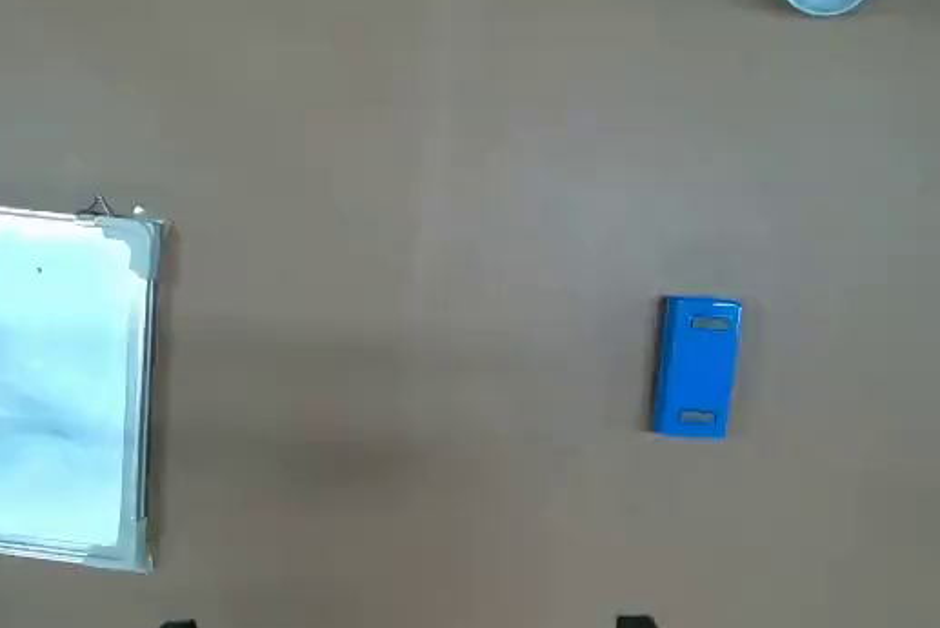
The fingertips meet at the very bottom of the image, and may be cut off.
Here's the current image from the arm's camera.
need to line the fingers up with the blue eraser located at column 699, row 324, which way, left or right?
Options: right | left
right
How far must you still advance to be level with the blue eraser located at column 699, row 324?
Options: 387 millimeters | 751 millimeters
387 millimeters
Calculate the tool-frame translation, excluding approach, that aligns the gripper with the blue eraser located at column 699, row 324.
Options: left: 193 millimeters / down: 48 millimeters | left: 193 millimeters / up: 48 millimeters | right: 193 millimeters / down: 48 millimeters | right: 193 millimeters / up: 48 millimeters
right: 193 millimeters / up: 48 millimeters
